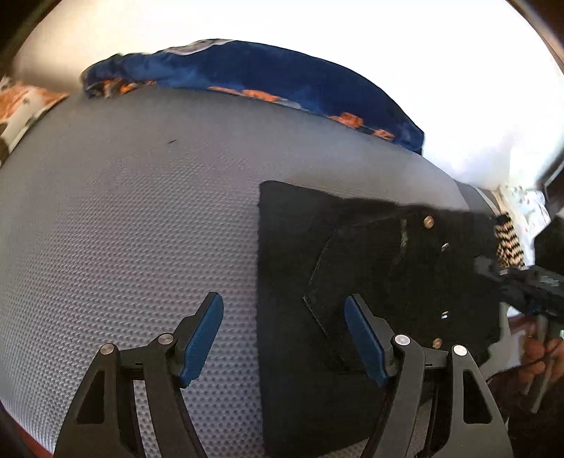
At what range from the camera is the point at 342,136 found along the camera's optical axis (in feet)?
1.21

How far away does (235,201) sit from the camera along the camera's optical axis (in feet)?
0.70

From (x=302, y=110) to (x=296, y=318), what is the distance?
14.88 inches

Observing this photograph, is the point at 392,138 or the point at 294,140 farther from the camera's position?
the point at 392,138

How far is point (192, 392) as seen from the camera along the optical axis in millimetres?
114

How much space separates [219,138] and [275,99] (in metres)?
0.17

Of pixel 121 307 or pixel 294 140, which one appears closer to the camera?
pixel 121 307

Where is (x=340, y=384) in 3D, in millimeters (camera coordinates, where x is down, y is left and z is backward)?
(108, -44, -130)

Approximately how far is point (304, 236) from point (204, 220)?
0.302ft

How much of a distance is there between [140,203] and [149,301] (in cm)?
9.9

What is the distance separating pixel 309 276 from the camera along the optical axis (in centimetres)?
16.7

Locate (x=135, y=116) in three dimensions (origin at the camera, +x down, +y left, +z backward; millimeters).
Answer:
(-190, 227, -241)

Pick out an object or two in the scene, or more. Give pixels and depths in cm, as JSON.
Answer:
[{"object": "grey dimpled bed cover", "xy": [123, 218], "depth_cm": 16.3}]

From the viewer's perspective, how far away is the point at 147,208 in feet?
0.58

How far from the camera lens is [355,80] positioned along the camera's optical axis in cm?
33.6

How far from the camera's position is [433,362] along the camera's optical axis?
56mm

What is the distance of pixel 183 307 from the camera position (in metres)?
0.15

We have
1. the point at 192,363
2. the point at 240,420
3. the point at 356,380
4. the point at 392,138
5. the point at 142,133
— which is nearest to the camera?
the point at 192,363
